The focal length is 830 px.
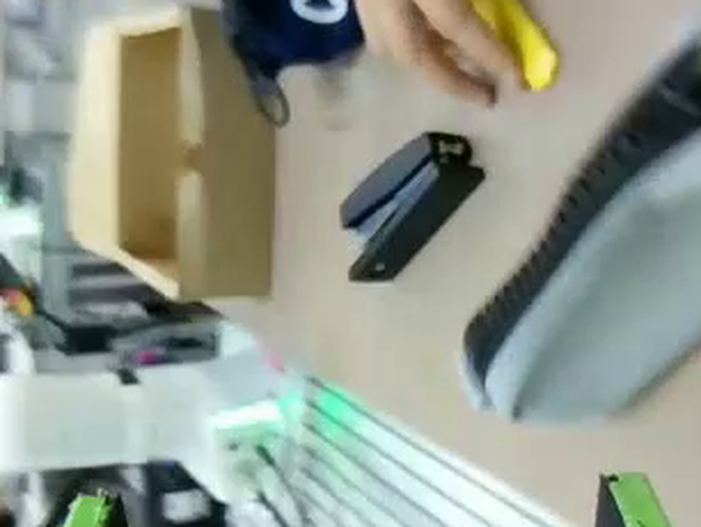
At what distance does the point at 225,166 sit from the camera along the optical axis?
66.0 cm

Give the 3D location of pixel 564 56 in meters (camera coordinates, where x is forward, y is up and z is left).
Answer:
(0.409, 0.106, -0.110)

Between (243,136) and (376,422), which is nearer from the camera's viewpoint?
(243,136)

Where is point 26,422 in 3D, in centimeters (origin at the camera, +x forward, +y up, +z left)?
(84.1, -17.1, 34.9)

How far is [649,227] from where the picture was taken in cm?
26.8

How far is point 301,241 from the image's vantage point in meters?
0.66

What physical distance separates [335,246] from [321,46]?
0.480ft

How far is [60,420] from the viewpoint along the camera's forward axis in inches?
34.44

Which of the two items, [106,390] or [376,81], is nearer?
[376,81]

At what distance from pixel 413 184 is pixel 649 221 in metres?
0.23

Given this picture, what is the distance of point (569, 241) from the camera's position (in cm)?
28.5

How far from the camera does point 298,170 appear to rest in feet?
2.16

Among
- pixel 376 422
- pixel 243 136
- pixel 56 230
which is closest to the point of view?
pixel 243 136

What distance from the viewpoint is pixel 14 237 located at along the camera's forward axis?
89.83 inches

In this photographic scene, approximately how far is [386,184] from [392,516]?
1.440ft

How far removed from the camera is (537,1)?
1.389 feet

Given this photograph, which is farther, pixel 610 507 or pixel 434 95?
pixel 434 95

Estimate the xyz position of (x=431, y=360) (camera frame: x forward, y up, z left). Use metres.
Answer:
(0.520, -0.061, -0.051)

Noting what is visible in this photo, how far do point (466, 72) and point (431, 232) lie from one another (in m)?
0.10

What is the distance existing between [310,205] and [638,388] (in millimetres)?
342

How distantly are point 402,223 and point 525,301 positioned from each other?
0.19 metres

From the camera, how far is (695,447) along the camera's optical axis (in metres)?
0.35

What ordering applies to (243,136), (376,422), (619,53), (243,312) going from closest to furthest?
(619,53), (243,136), (243,312), (376,422)
